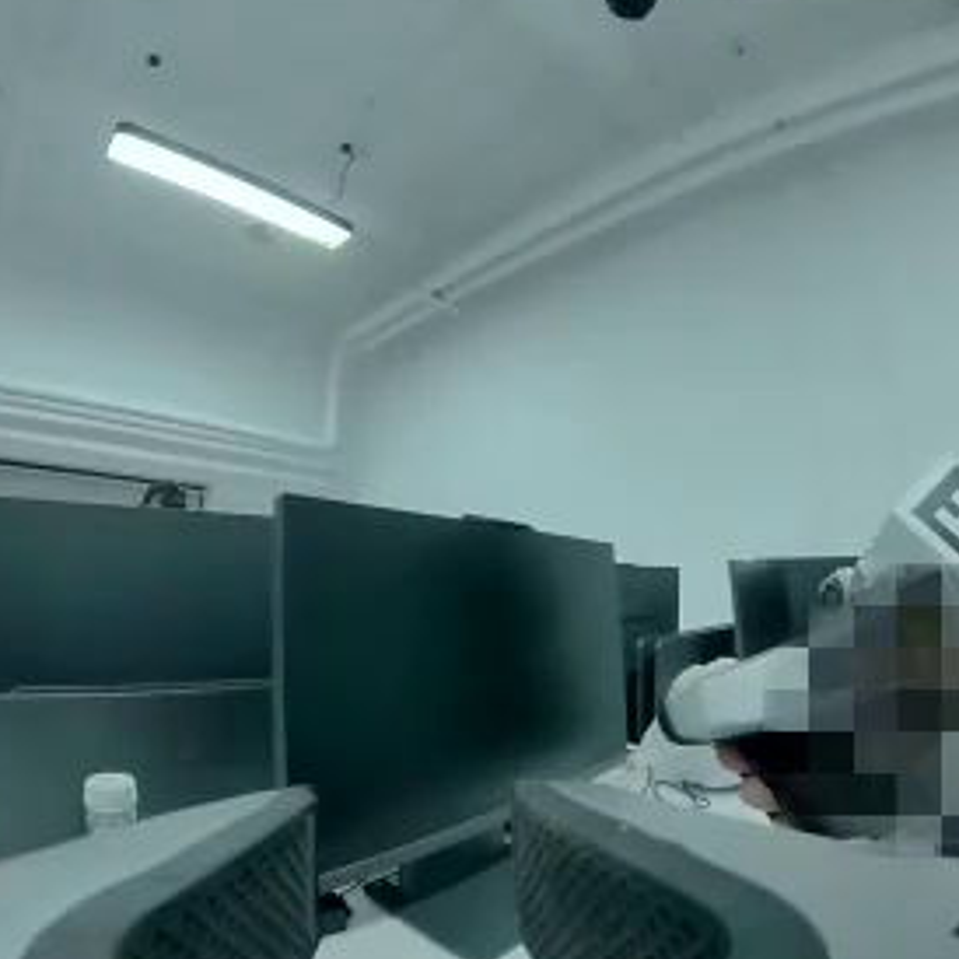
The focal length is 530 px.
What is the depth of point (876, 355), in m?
1.522
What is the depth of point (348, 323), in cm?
395.6
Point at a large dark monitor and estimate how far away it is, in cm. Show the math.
Pixel: (446, 656)
Edge pixels: (448, 519), (448, 845)
Apparent size = 845 - 519 = 326 px
Real size ≈ 31.8 cm
Depth = focal length * real size / apparent size = 530 * 31.8 / 326 = 51.7 cm
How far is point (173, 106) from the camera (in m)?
2.084
